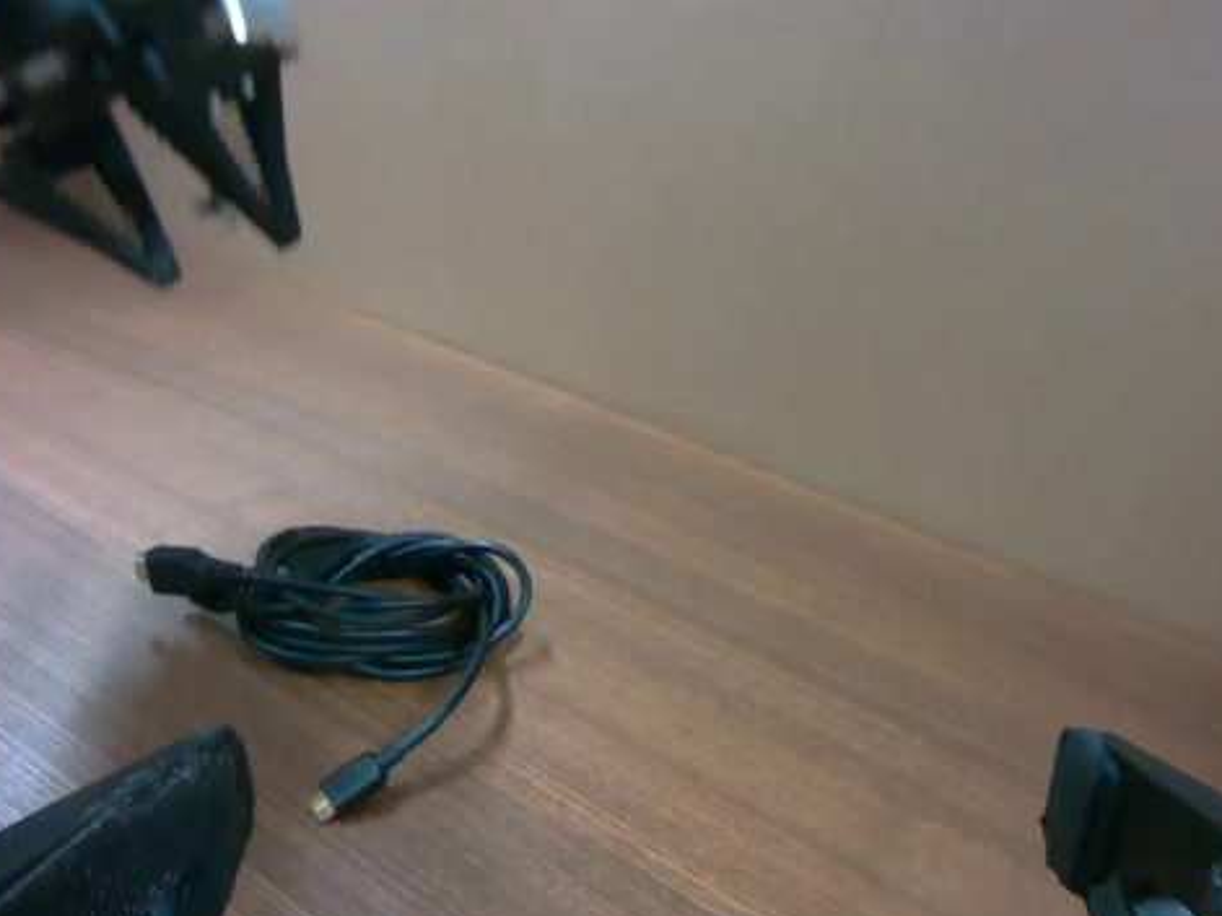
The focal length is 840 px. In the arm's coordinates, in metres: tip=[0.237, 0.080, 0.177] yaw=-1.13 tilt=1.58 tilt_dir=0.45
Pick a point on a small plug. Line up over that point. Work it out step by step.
Small plug: at (190, 577)
Going straight down, the gripper lands: below the picture
Offset right in the picture ~ -0.172 m
Offset up in the picture ~ 0.226 m
Picture right, in the arm's axes = (cos(yaw), sin(yaw)) = (cos(-1.13), sin(-1.13)) = (0.427, -0.904)
Picture up, in the arm's axes = (-sin(yaw), cos(yaw)) = (0.904, 0.427)
Move = offset right * picture right + offset up * picture up = -0.172 * (0.427, -0.904) + 0.226 * (0.904, 0.427) = (0.131, 0.252) m
Target = tip + move = (0.237, 0.080) + (0.131, 0.252) = (0.368, 0.332) m
Length of the move = sqrt(0.131**2 + 0.252**2) = 0.284 m
Lined up already (within 0.02 m)? 0.284 >= 0.02, so no
